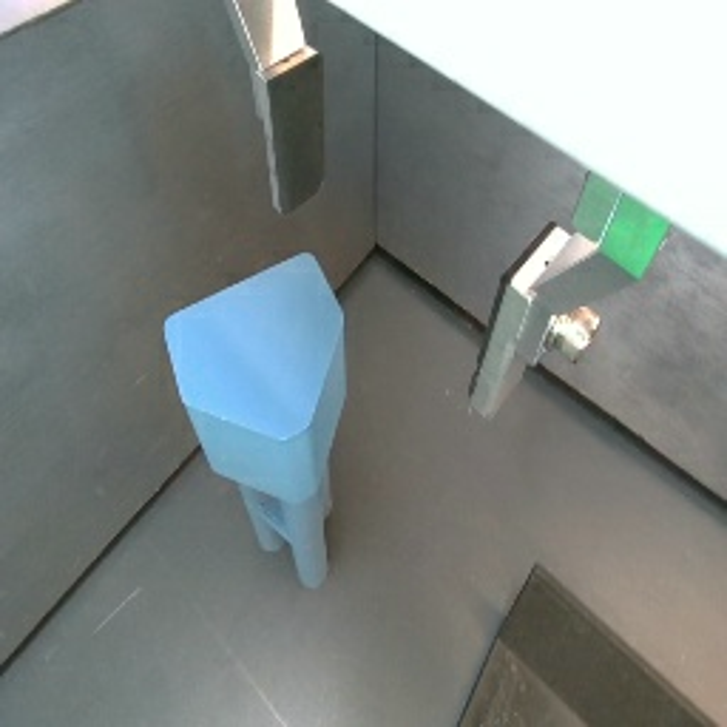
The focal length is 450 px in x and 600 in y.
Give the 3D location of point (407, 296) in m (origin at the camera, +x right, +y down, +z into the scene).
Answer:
(0.045, -0.045, 0.379)

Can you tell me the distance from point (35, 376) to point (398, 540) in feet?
0.748

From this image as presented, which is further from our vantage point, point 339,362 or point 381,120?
point 381,120

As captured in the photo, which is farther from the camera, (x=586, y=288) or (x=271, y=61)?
(x=271, y=61)

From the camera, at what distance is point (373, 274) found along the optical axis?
390mm

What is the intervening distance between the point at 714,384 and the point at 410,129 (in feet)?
0.856

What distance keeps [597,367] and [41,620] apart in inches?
14.83

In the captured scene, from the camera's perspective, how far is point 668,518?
0.291 m

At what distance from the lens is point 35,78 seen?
0.251 metres

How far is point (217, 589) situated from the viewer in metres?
0.271

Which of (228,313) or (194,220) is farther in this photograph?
(194,220)

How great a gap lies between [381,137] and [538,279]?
12.33 inches

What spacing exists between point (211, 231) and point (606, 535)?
0.305 metres

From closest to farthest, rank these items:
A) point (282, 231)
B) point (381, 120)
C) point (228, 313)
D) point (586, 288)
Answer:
1. point (586, 288)
2. point (228, 313)
3. point (282, 231)
4. point (381, 120)

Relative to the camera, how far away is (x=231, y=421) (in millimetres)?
152

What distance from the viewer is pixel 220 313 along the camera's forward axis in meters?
0.171

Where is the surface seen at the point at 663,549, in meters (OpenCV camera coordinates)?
(0.198, 0.088, 0.282)

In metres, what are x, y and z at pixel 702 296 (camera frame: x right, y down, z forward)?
(0.227, -0.034, 0.288)

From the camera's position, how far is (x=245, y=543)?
284 millimetres

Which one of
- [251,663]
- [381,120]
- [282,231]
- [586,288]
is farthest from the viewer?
[381,120]

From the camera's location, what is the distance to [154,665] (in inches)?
9.91

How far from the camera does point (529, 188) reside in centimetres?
32.7

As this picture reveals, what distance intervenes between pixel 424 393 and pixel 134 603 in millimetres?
218
